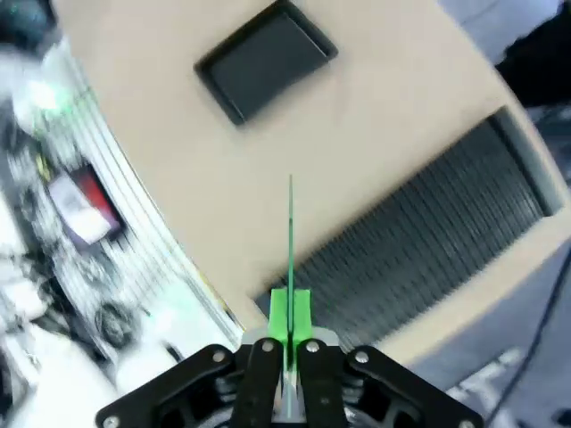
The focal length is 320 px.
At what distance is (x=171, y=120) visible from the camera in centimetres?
51.1

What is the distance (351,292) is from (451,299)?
0.16 m

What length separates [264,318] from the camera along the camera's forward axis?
520mm

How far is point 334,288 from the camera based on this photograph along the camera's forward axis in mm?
462

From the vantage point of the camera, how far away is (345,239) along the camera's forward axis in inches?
17.76

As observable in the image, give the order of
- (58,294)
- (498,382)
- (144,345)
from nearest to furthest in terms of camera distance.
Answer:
(144,345) < (58,294) < (498,382)

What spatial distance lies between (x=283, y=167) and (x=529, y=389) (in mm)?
1845

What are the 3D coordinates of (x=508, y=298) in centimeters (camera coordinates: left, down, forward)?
(-106.1, 36.3, 122.8)

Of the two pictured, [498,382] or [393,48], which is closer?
[393,48]

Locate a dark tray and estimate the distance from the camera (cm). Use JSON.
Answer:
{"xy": [265, 59], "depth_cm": 46.4}

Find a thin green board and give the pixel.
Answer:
(290, 232)

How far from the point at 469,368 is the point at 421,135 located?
1.42 meters

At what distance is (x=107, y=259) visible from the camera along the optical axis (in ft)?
2.42

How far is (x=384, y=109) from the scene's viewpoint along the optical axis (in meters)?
0.44

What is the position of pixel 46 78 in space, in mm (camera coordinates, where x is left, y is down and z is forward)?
(677, -410, 656)

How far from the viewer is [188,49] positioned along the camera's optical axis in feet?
1.60

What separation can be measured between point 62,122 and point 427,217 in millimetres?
937

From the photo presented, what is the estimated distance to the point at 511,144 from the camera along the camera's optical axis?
1.202 ft

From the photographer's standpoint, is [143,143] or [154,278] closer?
[143,143]
